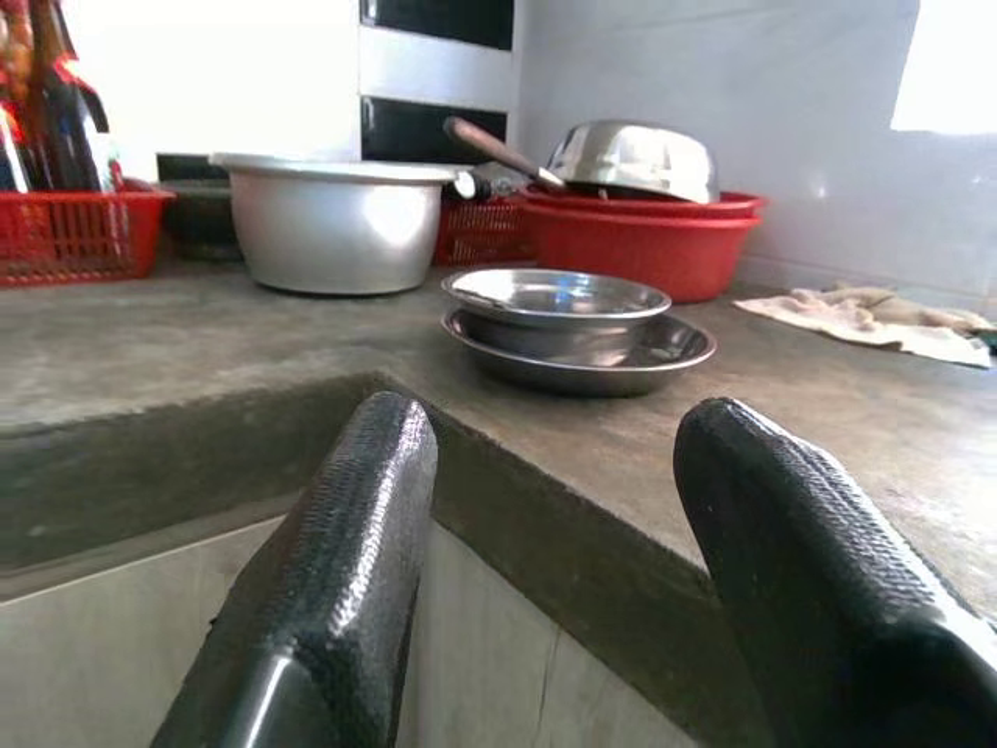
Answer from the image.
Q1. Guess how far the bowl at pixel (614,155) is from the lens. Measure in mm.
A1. Approximately 663 millimetres.

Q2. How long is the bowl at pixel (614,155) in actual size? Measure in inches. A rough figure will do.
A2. Probably 7 inches.

